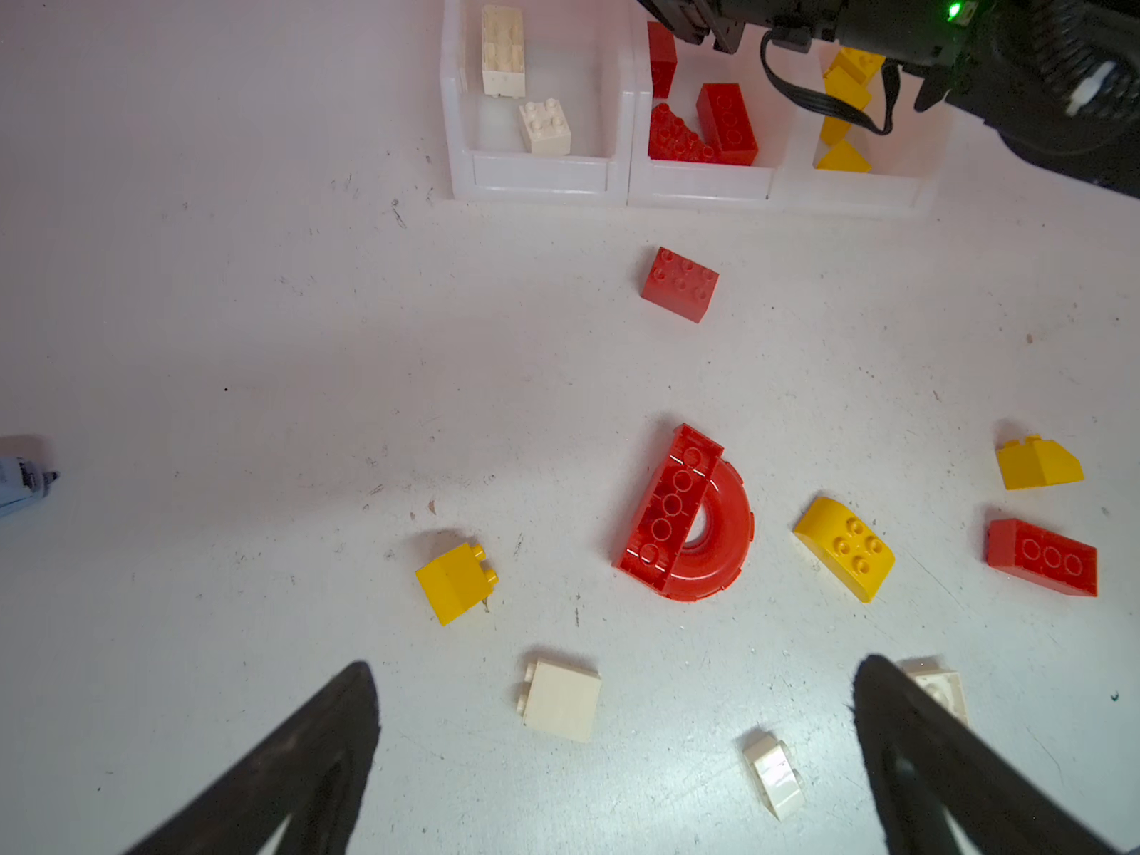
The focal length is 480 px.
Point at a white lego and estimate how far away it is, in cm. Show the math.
Position in the image: (561, 700)
Edges: (520, 685), (596, 707)
Span in the image = sqrt((596 - 520)**2 + (707 - 685)**2) = 79 px
True span ~ 4.4 cm
Depth = focal length * true span / span in the image = 480 * 4.4 / 79 = 26.7 cm
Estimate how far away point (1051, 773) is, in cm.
30.8
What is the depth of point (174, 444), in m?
0.286
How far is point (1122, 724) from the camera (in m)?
0.322
